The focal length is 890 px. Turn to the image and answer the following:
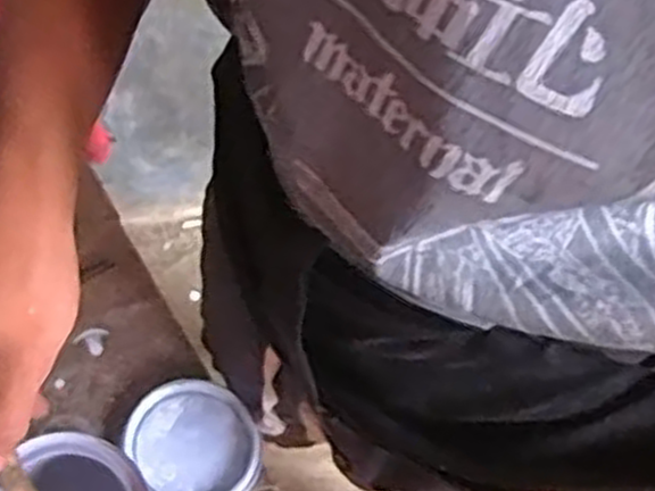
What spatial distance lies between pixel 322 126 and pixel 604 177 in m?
0.078

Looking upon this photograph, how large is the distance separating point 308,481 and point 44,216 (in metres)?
0.869

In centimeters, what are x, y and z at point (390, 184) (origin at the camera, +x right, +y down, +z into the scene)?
(1.6, -1.7, 25.9)

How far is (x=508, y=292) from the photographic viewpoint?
28.0 centimetres

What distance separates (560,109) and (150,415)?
1.489ft

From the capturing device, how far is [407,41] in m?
0.231

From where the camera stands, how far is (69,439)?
486 millimetres

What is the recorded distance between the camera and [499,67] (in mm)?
222

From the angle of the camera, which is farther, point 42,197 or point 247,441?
point 247,441

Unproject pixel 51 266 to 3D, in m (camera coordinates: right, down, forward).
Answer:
(-0.114, 0.009, 0.352)

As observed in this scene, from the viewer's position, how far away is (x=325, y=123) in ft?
0.872

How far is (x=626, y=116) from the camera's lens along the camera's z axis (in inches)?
8.86

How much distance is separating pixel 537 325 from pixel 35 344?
0.635 ft

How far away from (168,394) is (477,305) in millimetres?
388

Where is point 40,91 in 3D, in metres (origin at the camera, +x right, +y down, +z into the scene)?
(-0.115, -0.062, 0.344)

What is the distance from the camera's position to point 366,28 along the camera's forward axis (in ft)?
0.782

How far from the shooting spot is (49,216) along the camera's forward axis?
0.350 metres

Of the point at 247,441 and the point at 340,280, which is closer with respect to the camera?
the point at 340,280

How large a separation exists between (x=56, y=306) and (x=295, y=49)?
0.163 meters

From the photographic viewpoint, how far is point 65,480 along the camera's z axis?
51.4 centimetres
